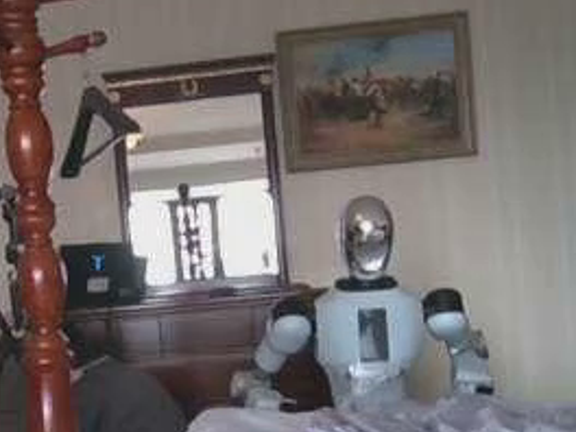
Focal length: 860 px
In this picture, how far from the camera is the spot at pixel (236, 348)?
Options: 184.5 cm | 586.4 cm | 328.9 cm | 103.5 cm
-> 328.9 cm
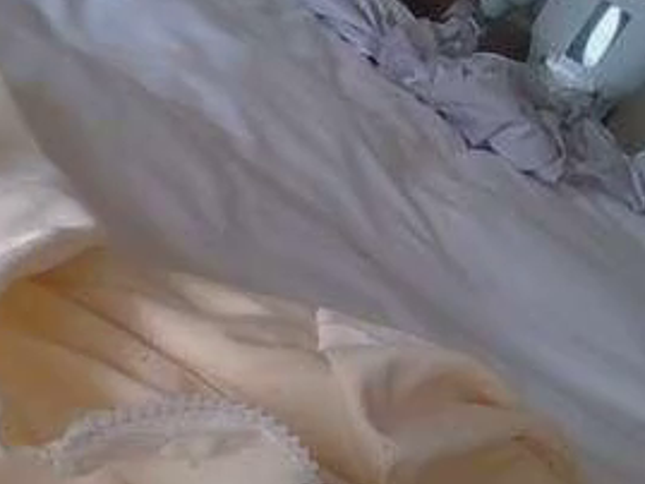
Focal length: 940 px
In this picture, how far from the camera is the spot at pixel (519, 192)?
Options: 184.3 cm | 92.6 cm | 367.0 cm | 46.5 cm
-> 92.6 cm
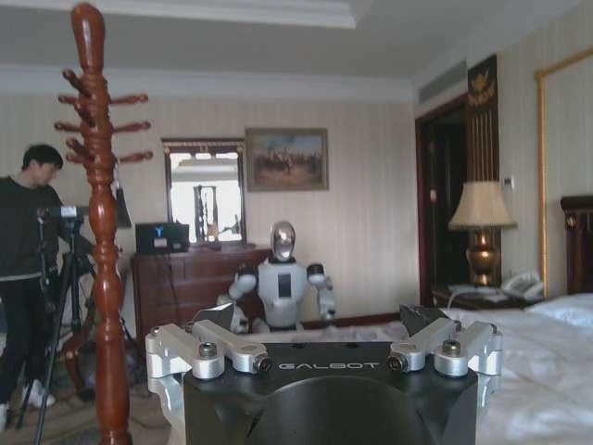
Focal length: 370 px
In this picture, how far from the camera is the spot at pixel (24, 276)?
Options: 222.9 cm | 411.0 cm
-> 222.9 cm
